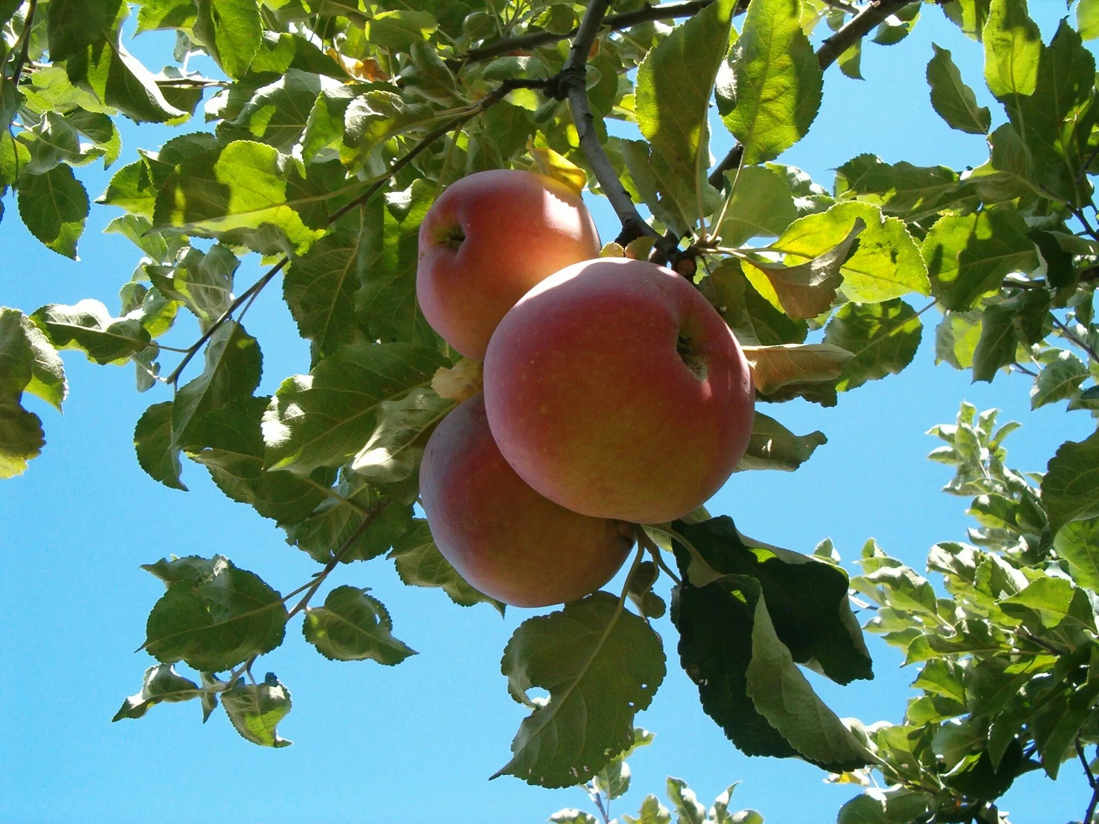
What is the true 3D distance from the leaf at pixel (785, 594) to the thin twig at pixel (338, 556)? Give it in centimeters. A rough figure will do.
19 cm
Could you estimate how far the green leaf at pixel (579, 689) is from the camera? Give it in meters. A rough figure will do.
0.39 m
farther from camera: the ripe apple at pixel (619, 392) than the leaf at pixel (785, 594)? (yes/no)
no
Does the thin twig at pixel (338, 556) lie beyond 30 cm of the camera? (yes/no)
yes
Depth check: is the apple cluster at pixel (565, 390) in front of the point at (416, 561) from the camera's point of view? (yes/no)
yes
